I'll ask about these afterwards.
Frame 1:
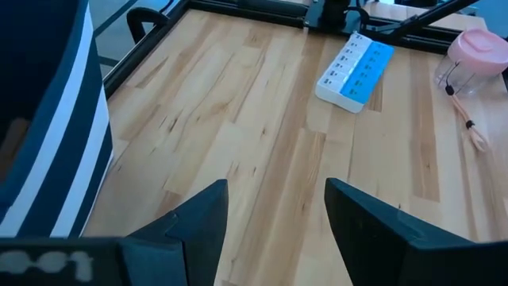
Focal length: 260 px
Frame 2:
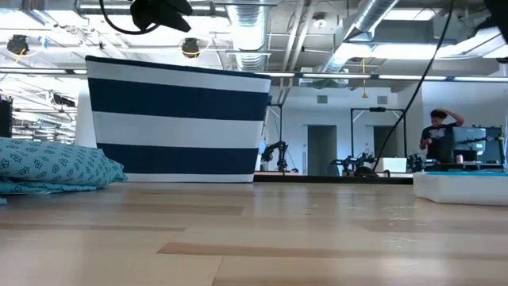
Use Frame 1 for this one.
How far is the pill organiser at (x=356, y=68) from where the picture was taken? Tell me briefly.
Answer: Around 48.9 cm.
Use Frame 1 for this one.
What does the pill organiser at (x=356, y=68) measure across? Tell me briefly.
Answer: Around 9.2 cm across.
